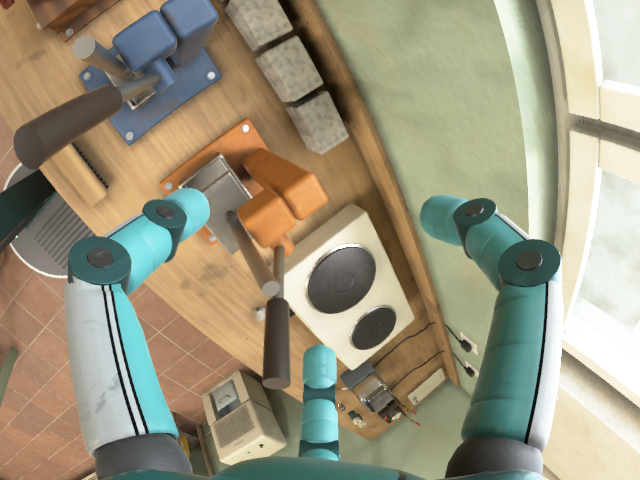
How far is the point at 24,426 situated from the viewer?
1.27m

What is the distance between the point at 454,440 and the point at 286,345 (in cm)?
153.9

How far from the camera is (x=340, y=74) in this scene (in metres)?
0.52

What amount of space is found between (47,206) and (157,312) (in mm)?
845

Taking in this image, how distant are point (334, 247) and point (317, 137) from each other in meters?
0.24

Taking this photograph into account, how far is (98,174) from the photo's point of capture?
1.495 feet

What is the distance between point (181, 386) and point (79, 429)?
1.02 meters

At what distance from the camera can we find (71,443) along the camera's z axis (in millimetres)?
1513

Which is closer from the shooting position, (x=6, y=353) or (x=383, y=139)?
(x=383, y=139)

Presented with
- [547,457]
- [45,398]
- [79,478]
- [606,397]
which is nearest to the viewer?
[606,397]

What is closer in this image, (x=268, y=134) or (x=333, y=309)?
(x=268, y=134)

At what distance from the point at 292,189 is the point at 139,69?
0.734 ft

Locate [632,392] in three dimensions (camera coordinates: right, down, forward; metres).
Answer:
(0.667, 0.325, 0.356)

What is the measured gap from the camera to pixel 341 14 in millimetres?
410

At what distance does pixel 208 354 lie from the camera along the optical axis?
1.76 meters

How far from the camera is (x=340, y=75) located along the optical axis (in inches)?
20.54

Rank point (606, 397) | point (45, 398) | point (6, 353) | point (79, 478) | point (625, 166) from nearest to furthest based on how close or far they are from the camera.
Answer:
1. point (625, 166)
2. point (606, 397)
3. point (6, 353)
4. point (45, 398)
5. point (79, 478)

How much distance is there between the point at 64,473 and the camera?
1.57 metres

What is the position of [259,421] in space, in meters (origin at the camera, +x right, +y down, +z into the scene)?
(-0.349, 1.046, 1.551)

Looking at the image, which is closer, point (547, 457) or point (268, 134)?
point (268, 134)

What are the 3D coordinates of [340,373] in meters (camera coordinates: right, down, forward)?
(0.071, 0.463, 1.005)

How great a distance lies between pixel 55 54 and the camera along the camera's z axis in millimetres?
328

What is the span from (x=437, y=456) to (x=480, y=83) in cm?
165.6
